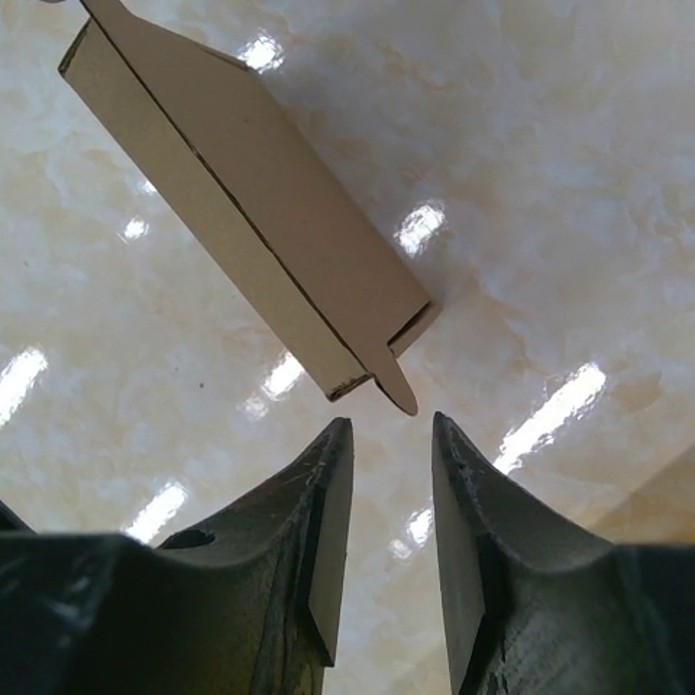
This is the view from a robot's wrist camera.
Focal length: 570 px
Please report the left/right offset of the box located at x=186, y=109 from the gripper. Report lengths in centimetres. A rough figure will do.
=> The lateral offset of the box located at x=186, y=109 from the gripper fingertips is 6 cm left.
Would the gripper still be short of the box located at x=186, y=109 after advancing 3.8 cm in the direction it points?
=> yes
